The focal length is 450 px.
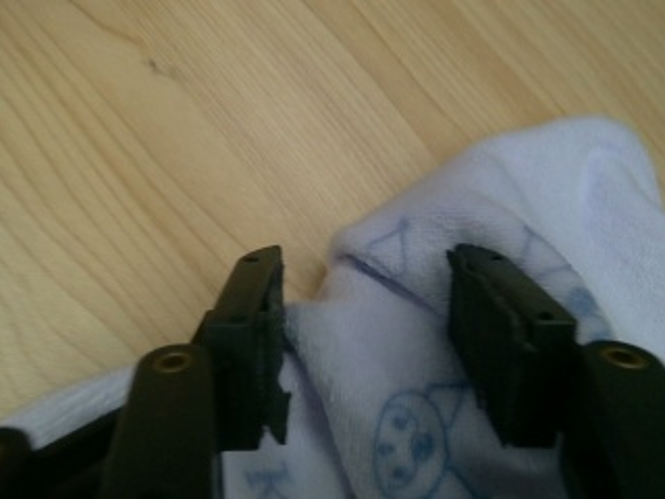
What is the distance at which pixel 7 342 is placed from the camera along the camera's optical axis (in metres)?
0.117

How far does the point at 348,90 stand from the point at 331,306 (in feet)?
0.268

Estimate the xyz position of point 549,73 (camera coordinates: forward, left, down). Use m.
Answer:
(0.164, -0.079, -0.064)

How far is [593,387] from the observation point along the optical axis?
6.2cm

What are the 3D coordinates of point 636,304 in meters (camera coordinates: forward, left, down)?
(0.131, -0.088, 0.016)

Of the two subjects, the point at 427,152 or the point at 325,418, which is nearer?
the point at 325,418

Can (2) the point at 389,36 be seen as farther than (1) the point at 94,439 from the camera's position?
Yes

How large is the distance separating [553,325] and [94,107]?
13.8cm

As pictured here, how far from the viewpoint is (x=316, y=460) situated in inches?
3.80

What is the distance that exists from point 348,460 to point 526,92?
13.7 centimetres

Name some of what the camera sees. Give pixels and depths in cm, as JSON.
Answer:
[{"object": "towel", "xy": [605, 240], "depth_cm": 13.5}]

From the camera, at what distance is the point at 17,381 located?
115mm

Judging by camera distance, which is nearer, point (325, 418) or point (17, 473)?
point (17, 473)

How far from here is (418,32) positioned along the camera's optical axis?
0.161 m

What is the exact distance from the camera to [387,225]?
11.1 cm

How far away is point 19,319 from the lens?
4.69 inches

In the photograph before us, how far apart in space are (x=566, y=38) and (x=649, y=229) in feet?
0.270

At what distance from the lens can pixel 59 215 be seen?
0.418 ft
